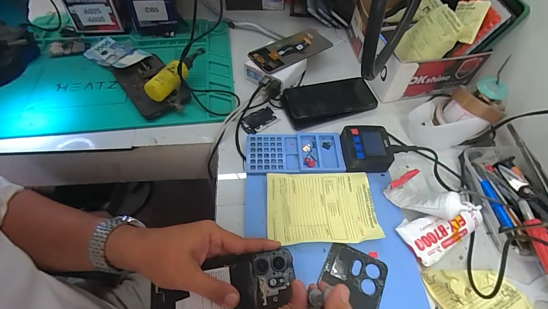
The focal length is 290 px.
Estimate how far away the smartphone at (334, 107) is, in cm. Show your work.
Edge pixels: (285, 112), (370, 88)
Physical span across the line of sight ≈ 15.8 cm
Span in the image = √((370 − 285)² + (112 − 88)²) = 88 px
Depth = focal length × physical span / span in the image = 290 × 15.8 / 88 = 52.1 cm
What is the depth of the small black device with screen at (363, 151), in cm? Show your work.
Edge pixels: (342, 152), (393, 152)
Physical span across the line of sight ≈ 7.9 cm
Span in the image = 393 − 342 = 51 px
Depth = focal length × physical span / span in the image = 290 × 7.9 / 51 = 44.9 cm
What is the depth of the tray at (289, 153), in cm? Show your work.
Edge pixels: (245, 154), (341, 152)
Physical span across the line of sight ≈ 15.1 cm
Span in the image = √((341 − 245)² + (154 − 152)²) = 96 px
Depth = focal length × physical span / span in the image = 290 × 15.1 / 96 = 45.6 cm
